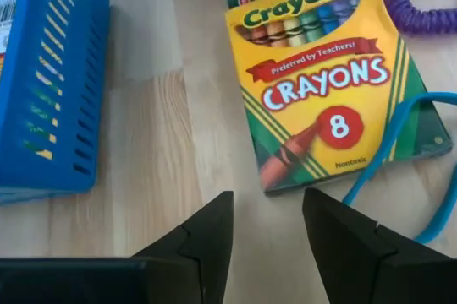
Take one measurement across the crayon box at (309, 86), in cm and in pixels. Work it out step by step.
Actual size ≈ 6.6 cm
Endpoints: (244, 101), (413, 64)
Size in the image = √((413 − 244)² + (101 − 64)²) = 173 px
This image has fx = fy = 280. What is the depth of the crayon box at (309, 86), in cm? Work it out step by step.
Depth = focal length × actual size ÷ size in the image = 280 × 6.6 ÷ 173 = 10.7 cm
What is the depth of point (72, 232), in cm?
11.8
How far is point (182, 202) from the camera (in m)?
0.114
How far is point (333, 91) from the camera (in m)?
0.104
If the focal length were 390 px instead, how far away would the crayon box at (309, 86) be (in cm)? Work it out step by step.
Depth = focal length × actual size ÷ size in the image = 390 × 6.6 ÷ 173 = 14.9 cm
